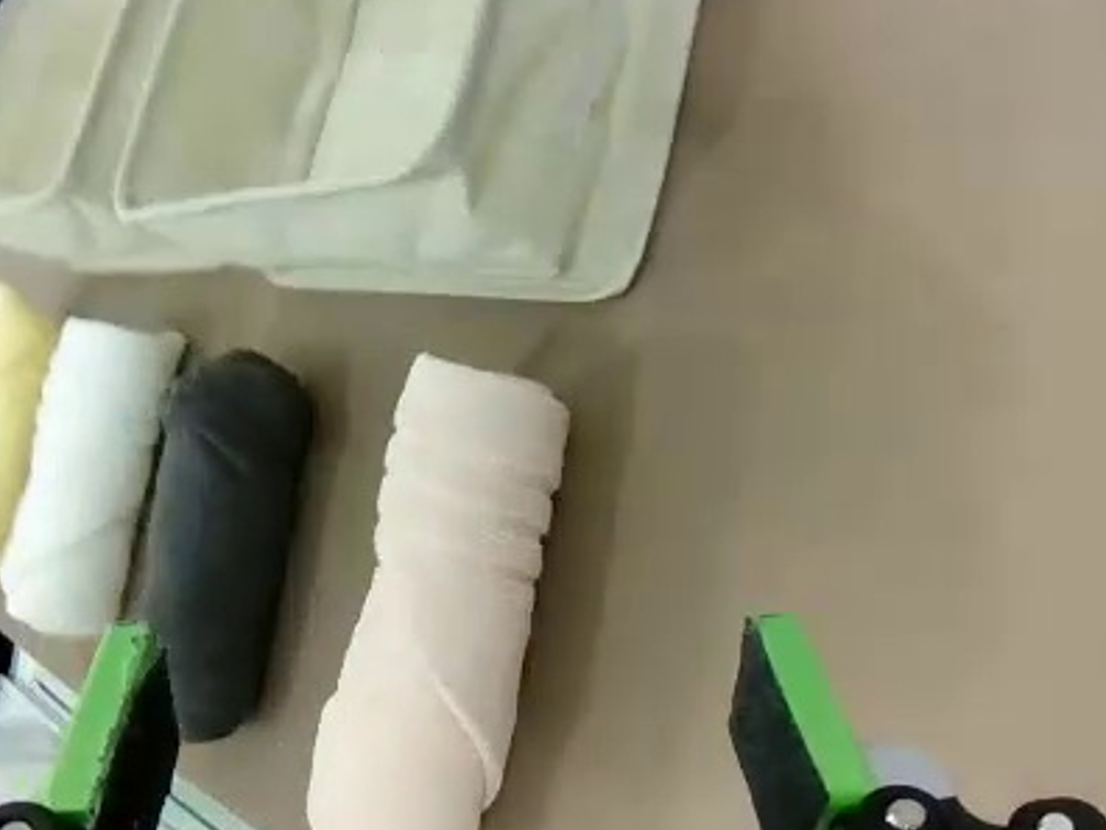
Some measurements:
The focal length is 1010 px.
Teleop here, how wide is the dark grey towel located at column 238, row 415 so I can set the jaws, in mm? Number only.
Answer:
74
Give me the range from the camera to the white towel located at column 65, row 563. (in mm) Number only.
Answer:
616
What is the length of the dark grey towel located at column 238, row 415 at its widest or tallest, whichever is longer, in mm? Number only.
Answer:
212
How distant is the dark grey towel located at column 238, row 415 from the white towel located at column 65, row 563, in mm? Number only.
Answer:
198
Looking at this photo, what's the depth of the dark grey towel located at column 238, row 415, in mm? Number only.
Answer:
521
